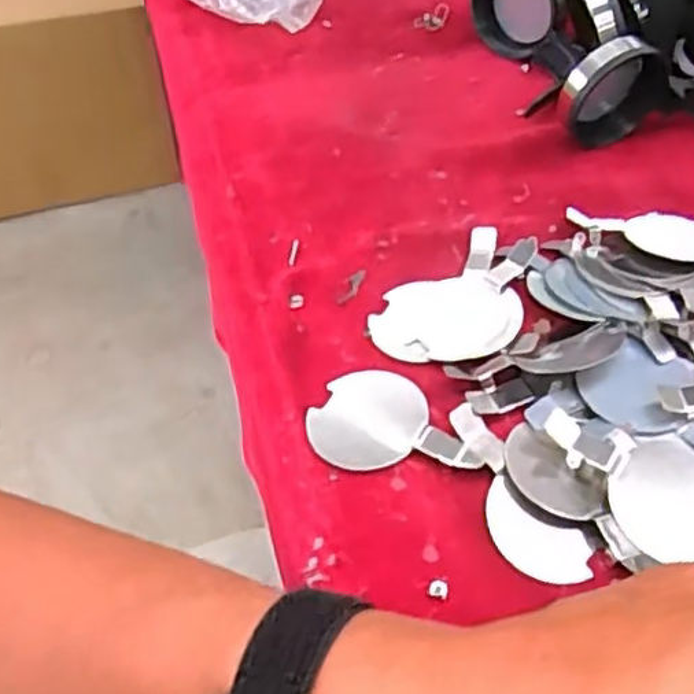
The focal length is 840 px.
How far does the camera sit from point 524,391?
0.38 m

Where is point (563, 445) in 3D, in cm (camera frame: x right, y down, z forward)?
(9.1, 4.1, 35.4)

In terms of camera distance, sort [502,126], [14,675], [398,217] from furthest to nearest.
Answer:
1. [502,126]
2. [398,217]
3. [14,675]

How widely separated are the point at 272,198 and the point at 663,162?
0.777 feet

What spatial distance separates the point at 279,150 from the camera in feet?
1.67

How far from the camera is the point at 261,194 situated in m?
0.48

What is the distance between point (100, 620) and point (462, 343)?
213mm

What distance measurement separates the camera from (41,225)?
58.57 inches

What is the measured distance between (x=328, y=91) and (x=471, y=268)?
0.20m

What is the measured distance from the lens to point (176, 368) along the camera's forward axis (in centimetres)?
127.9

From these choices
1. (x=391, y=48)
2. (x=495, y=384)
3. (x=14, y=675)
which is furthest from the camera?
(x=391, y=48)

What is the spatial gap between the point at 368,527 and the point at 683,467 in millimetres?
135

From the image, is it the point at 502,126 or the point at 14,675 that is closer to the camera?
the point at 14,675

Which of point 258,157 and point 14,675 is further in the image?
point 258,157

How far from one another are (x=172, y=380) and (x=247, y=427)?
90.9 cm

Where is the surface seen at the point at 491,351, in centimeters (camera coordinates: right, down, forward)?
(6.8, 0.2, 39.3)

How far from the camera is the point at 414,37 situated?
23.74 inches

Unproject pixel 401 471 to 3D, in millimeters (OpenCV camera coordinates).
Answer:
(23, 52, 363)

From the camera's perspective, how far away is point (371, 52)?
0.59m

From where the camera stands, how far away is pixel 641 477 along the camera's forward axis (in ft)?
1.15

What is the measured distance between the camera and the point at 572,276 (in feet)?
1.40

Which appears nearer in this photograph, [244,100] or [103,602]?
[103,602]

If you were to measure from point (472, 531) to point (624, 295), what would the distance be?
0.15 m
